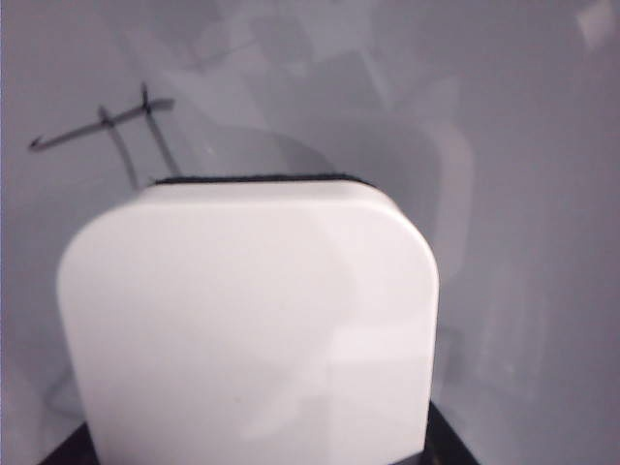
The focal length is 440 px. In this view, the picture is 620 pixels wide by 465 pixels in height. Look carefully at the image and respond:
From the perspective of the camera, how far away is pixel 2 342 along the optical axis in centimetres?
26.0

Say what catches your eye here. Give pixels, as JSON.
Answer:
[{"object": "eraser", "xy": [252, 320]}]

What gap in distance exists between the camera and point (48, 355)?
0.855 feet
